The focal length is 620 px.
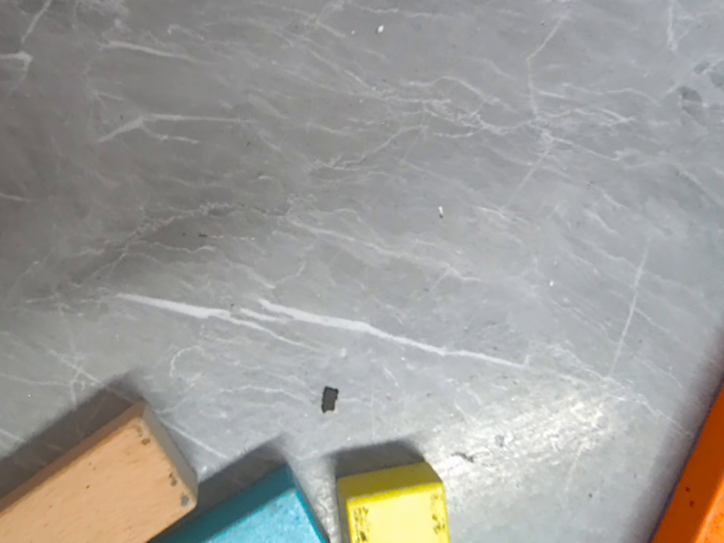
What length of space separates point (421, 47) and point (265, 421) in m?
0.11

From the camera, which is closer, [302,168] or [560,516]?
[302,168]

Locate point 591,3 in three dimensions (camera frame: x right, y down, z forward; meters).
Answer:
(0.066, -0.075, 0.194)

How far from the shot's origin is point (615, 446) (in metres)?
0.21

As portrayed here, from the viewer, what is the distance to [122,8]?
0.16 m

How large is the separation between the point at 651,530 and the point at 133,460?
0.17 metres

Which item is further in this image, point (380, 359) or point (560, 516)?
point (560, 516)

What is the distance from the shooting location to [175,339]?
0.17 meters

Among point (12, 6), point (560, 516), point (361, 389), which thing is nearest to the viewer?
point (12, 6)

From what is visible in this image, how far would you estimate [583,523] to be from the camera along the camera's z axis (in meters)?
0.21

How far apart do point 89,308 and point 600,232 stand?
0.506ft

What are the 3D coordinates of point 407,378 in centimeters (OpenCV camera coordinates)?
(1.2, 3.0, 19.4)

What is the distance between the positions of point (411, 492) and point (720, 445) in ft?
0.33

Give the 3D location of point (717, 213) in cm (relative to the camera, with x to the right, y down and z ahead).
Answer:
(10.8, -1.8, 21.2)

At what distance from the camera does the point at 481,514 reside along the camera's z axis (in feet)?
0.68

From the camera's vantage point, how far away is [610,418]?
21.2 centimetres

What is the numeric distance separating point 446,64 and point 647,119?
65 mm

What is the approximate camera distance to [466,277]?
0.20 m

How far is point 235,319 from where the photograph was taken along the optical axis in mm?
179

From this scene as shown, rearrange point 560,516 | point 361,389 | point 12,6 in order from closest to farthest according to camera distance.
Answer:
point 12,6 → point 361,389 → point 560,516

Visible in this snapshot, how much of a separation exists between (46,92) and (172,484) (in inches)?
4.17

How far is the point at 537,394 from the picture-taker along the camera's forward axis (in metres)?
0.20

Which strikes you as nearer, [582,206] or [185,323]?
[185,323]
